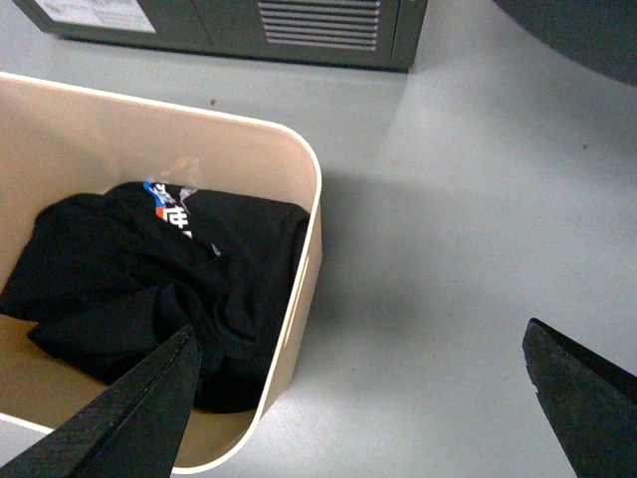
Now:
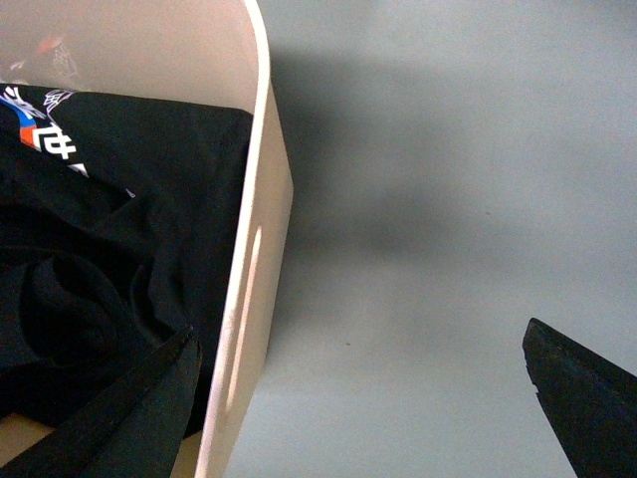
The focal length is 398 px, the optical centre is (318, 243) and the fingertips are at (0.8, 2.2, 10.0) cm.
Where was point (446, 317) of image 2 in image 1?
[425, 355]
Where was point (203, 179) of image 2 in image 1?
[269, 244]
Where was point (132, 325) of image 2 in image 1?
[216, 329]
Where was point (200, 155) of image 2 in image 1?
[269, 229]
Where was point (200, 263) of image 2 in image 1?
[264, 293]
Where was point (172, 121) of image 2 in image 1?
[254, 209]
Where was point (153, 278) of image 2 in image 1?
[229, 302]
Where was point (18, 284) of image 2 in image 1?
[153, 295]
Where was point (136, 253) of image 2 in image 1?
[217, 288]
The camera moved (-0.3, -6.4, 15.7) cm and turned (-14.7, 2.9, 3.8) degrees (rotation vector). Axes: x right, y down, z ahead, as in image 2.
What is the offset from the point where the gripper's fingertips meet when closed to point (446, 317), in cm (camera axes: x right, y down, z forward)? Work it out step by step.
Same point in image 1: (425, 355)
Lens distortion: small
Without the rotation = (425, 355) rotated by (14.7, -2.9, -3.8) degrees = (404, 243)
Parallax in y = 243 - 317 = -74 px
Pixels from centre = 243 - 243 = 0 px
Depth = (focal length * move down - pixels from centre * move ahead) / parallax = (398 * (-6.4) - 0 * 15.7) / (-74) = (-2547.2 - 0) / (-74) = -2547.2 / (-74) = 34.4 cm
Right of the camera = (x - centre x) * depth / focal length = (446 - 318) * 34.4 / 398 = 11.1 cm
Down from the camera = (y - centre y) * depth / focal length = (317 - 243) * 34.4 / 398 = 6.4 cm
From the fingertips = (right, down, depth) - fingertips = (11.1, 6.4, 34.4) - (0.8, 2.2, 10.0) = (10.3, 4.2, 24.4) cm
If I closed now, would that point be between the fingertips? no
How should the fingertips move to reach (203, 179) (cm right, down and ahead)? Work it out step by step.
Same point in image 1: (269, 244)
Lens distortion: small
Without the rotation = (269, 244) rotated by (14.7, -2.9, -3.8) degrees = (243, 143)
Parallax in x = 243 - 203 = 40 px
Pixels from centre = 243 - 318 = -75 px
Depth = (focal length * move right - pixels from centre * move ahead) / parallax = (398 * (-0.3) - (-75) * 15.7) / 40 = (-119.4 - (-1177.5)) / 40 = 1058.1 / 40 = 26.5 cm
Right of the camera = (x - centre x) * depth / focal length = (203 - 318) * 26.5 / 398 = -7.7 cm
Down from the camera = (y - centre y) * depth / focal length = (179 - 243) * 26.5 / 398 = -4.3 cm
From the fingertips = (right, down, depth) - fingertips = (-7.7, -4.3, 26.5) - (0.8, 2.2, 10.0) = (-8.5, -6.5, 16.5) cm
If I closed now, would that point be between the fingertips? no
